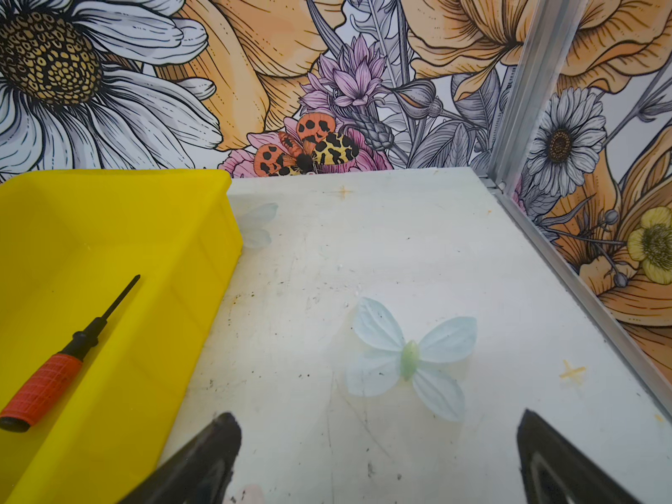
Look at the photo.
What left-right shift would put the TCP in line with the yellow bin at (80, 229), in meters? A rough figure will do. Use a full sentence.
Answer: The arm's lateral step to align the jaws with the yellow bin at (80, 229) is 0.28 meters left.
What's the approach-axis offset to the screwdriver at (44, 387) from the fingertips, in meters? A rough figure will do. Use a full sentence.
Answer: In the gripper's forward direction, the gap from the tips to the screwdriver at (44, 387) measures 0.07 meters.
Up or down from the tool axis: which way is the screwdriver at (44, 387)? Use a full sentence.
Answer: To aim directly at the screwdriver at (44, 387), the end effector must shift, in its own frame, down.
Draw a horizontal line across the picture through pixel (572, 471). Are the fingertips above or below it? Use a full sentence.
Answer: In the picture, the fingertips are above pixel (572, 471).
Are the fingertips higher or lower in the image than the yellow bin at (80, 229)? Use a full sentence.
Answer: The fingertips are lower in the image.
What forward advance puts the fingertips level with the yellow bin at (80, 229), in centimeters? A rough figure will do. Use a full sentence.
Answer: The forward offset of the yellow bin at (80, 229) from the gripper's fingertips along the gripper's pointing direction is 20 centimeters.
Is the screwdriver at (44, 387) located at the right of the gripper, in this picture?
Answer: No
